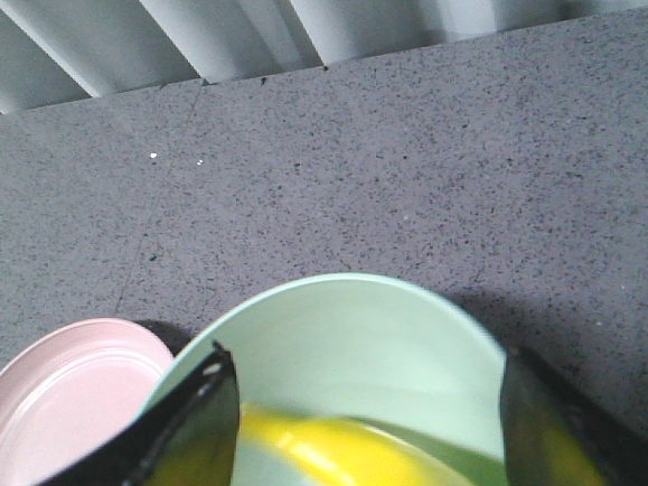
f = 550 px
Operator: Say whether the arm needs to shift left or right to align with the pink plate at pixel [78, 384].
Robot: Left.
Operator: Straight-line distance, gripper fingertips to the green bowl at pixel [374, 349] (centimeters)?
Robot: Approx. 16.6 cm.
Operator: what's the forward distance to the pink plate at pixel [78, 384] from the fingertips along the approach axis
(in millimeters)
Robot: Approx. 235 mm.
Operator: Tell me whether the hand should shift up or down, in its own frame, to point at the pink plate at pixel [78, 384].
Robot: Down.
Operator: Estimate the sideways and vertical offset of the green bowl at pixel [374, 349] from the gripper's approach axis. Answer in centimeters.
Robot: Right 0.8 cm and down 8.2 cm.
